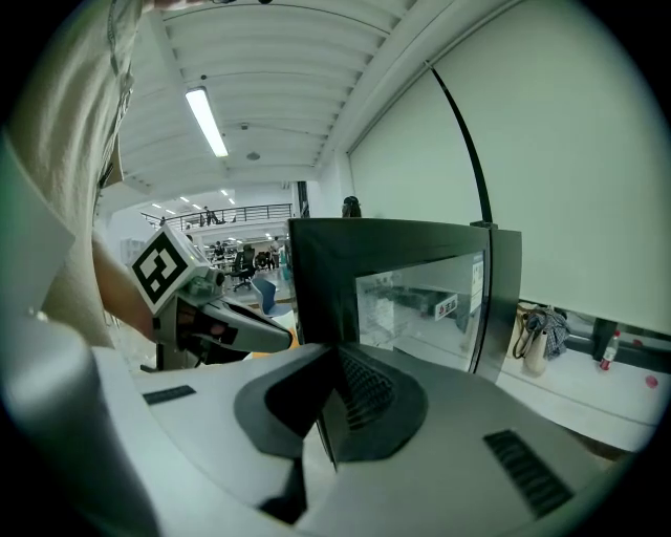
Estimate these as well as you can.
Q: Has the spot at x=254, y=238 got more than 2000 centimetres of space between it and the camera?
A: No.
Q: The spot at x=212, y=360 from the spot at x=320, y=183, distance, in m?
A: Approximately 3.562 metres.
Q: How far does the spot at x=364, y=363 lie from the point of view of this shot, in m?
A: Approximately 0.078 metres.
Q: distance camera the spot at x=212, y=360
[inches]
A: Approximately 5.8 inches.
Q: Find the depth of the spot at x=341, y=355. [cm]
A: Approximately 9.5 centimetres.
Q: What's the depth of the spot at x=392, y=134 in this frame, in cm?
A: Approximately 134.2 centimetres.
